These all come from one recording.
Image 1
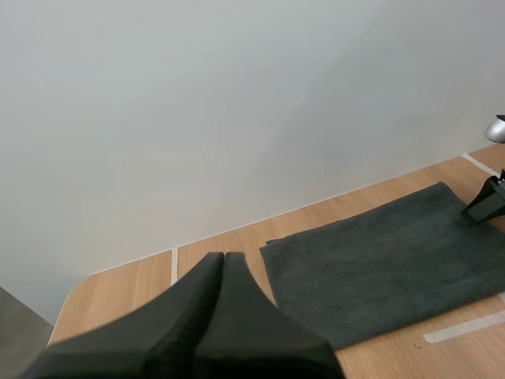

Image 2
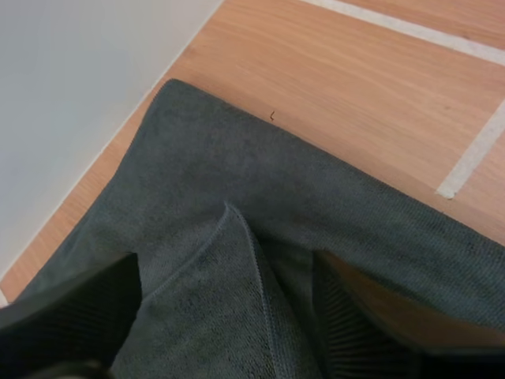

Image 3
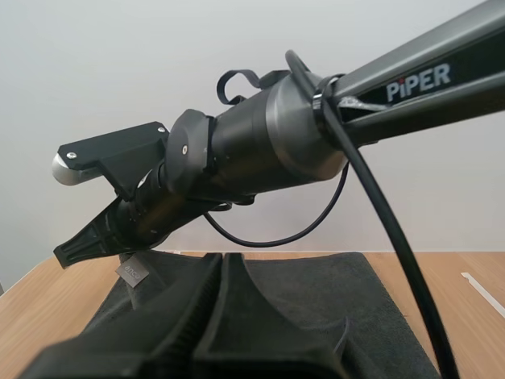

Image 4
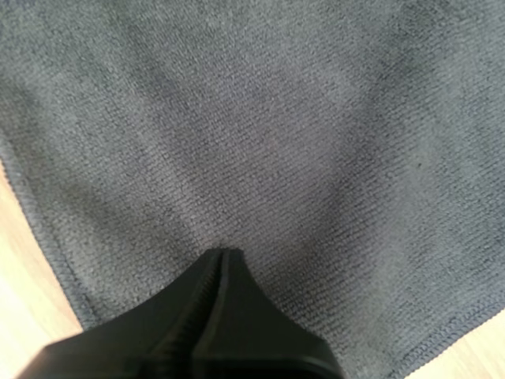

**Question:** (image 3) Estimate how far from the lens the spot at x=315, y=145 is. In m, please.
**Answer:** roughly 0.156 metres

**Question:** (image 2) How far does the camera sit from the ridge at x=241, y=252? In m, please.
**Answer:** roughly 0.247 metres

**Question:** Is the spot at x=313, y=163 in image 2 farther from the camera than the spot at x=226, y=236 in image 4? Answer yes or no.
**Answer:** yes

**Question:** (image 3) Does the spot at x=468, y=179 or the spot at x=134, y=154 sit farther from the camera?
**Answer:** the spot at x=468, y=179

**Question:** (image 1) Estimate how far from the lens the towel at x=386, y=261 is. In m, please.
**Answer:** roughly 0.452 metres

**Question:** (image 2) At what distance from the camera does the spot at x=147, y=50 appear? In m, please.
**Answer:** roughly 0.315 metres

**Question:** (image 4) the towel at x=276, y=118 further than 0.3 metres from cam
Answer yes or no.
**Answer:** no

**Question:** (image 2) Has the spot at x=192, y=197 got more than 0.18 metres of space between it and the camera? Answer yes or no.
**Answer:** yes

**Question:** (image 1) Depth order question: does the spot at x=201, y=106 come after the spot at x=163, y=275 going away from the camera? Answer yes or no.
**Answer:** no

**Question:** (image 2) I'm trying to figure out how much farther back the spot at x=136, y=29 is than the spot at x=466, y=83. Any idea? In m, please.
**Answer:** roughly 0.059 metres

